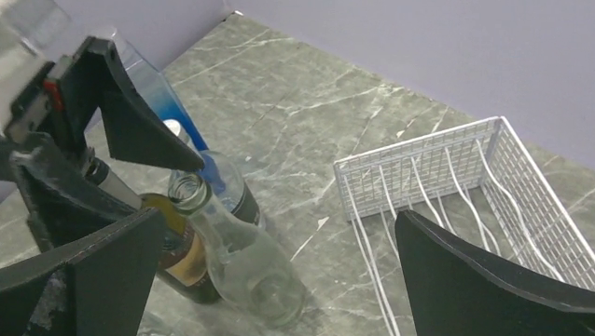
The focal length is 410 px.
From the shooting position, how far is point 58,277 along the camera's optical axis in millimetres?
85

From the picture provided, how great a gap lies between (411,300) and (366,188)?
478mm

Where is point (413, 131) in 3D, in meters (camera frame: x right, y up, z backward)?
(0.186, 0.059, -0.652)

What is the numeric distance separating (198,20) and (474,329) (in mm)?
948

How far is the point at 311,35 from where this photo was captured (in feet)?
2.620

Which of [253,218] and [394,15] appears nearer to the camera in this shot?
[253,218]

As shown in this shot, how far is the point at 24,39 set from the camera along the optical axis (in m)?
0.191

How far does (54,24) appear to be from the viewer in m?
0.206

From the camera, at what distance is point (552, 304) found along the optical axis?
0.064 metres

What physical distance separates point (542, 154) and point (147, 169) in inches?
24.95

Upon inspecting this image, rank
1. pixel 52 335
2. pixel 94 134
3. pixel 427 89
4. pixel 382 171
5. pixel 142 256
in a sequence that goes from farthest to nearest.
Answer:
pixel 94 134
pixel 427 89
pixel 382 171
pixel 142 256
pixel 52 335

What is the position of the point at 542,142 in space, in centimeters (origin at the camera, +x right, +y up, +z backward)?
(35.7, 3.7, -59.1)

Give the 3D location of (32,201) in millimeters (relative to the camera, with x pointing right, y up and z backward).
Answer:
(-143, -18, -214)

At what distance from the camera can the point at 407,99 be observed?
693 mm

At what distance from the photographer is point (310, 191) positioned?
627 mm

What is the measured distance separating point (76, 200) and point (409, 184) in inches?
16.57

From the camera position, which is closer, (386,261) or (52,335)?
(52,335)

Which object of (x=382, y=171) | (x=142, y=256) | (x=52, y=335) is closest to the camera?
(x=52, y=335)

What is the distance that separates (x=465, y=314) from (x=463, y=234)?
492 millimetres

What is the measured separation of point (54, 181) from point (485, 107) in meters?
0.592

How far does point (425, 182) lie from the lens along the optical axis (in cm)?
55.2

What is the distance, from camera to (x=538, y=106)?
0.554m

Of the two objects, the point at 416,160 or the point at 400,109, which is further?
the point at 400,109
